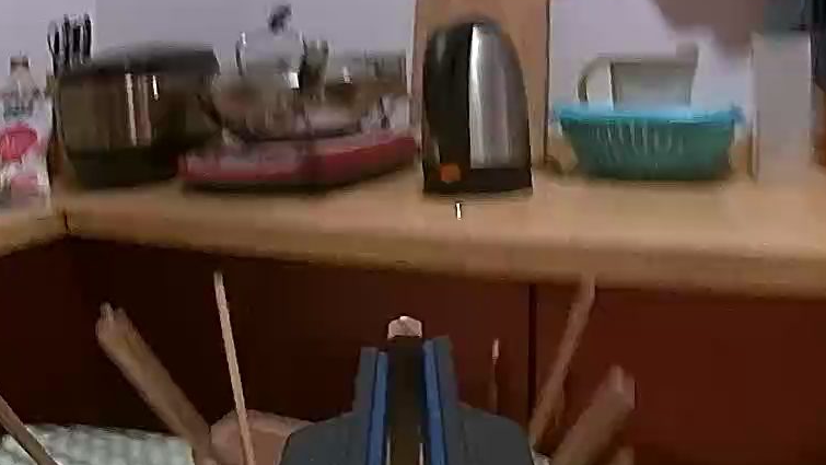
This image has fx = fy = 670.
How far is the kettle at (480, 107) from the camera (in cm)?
87.9
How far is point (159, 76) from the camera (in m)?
1.073
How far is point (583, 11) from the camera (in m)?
1.131
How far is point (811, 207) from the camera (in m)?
0.705
